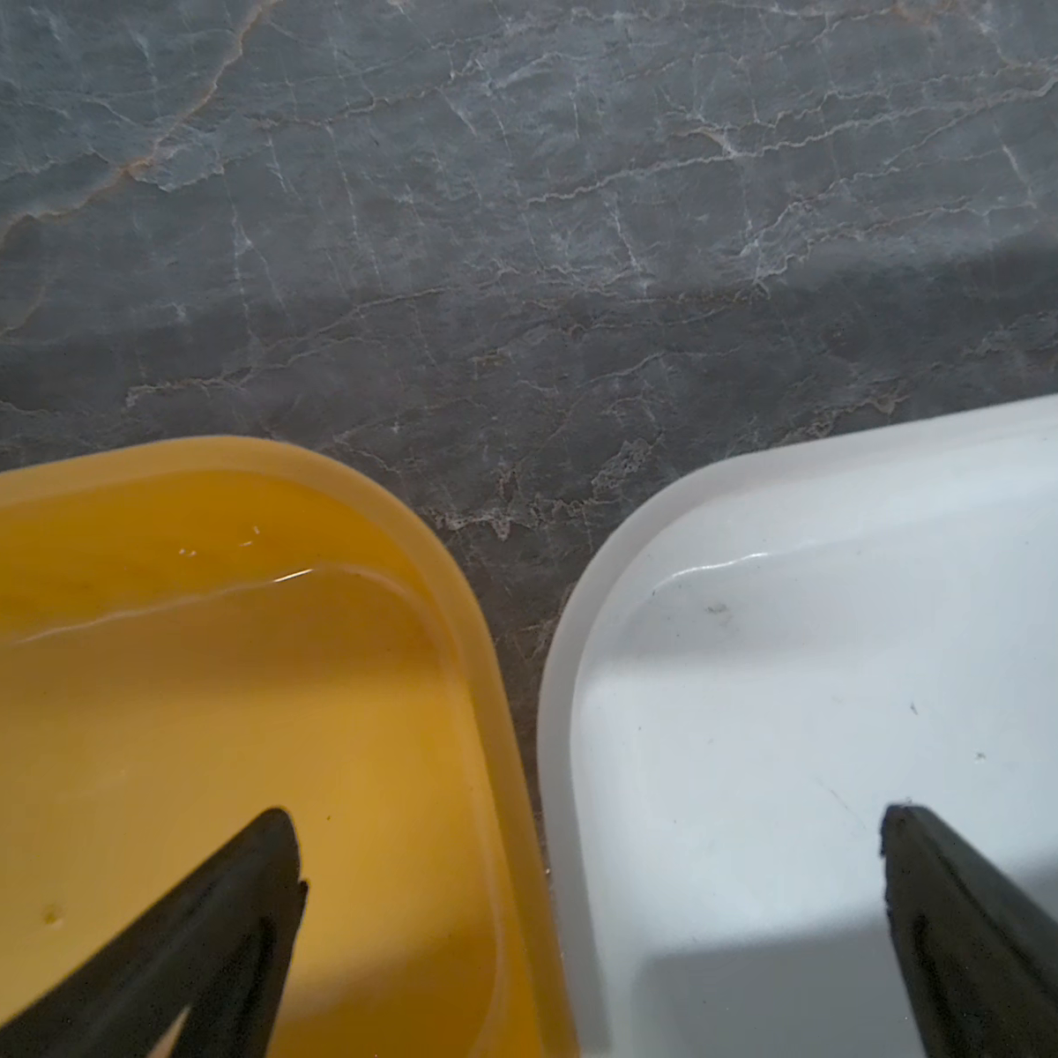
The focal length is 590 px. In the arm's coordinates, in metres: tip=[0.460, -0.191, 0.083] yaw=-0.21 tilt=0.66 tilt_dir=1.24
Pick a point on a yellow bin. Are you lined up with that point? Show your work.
Yellow bin: pixel (61, 663)
Where the gripper would land if lowered vertically: (559, 759)
Offset right in the image ≈ -0.129 m
Offset up in the image ≈ 0.024 m
Image right, in the arm's axes = (cos(yaw), sin(yaw)) = (cos(-0.21), sin(-0.21)) = (0.978, -0.208)
Image up, in the arm's axes = (-sin(yaw), cos(yaw)) = (0.208, 0.978)
Move = offset right × image right + offset up × image up = -0.129 × (0.978, -0.208) + 0.024 × (0.208, 0.978) = (-0.121, 0.050) m
Goal = tip + move = (0.460, -0.191) + (-0.121, 0.050) = (0.339, -0.141) m
Distance to move = √((-0.121)² + 0.050²) = 0.131 m
Lined up (within 0.02 m)? 0.131 ≥ 0.02, so no
